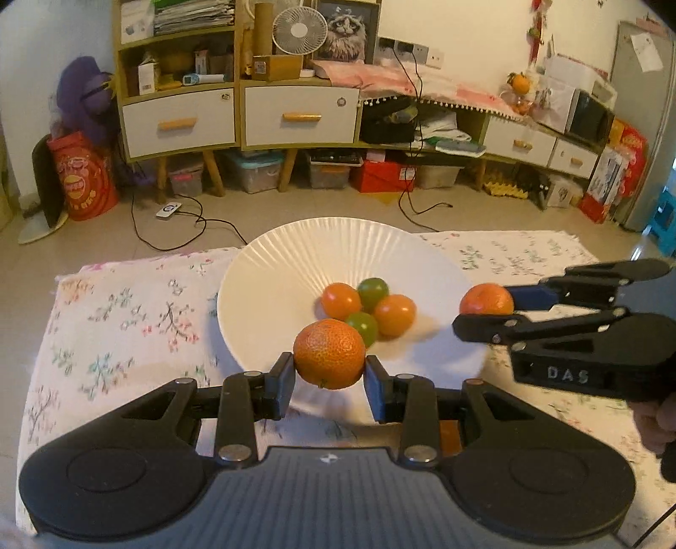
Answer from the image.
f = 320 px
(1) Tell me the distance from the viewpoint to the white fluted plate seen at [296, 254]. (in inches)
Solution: It's roughly 11.4 inches from the lens.
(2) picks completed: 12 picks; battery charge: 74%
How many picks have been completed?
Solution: 12 picks have been completed.
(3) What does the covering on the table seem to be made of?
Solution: It seems to be made of fabric with a printed pattern.
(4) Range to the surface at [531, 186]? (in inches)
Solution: Estimated at 52.3 inches.
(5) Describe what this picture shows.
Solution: A black gripper holds an orange citrus fruit above a white plate with small orange and green fruits on it, while another gripper reaches in from the right in a room with cabinets along the wall.
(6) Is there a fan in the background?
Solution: Yes, a small fan sits on top of the cabinets.
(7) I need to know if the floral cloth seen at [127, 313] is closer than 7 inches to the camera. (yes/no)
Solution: No
